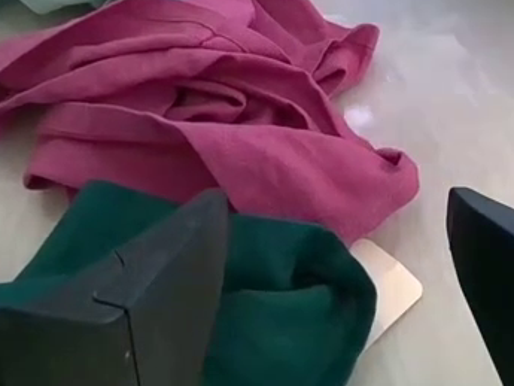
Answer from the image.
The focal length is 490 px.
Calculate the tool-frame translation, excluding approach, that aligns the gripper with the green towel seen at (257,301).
left 2.4 cm, then down 5.4 cm
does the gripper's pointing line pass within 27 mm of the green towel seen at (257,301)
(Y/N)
N
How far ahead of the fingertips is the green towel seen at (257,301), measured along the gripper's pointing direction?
3.3 cm
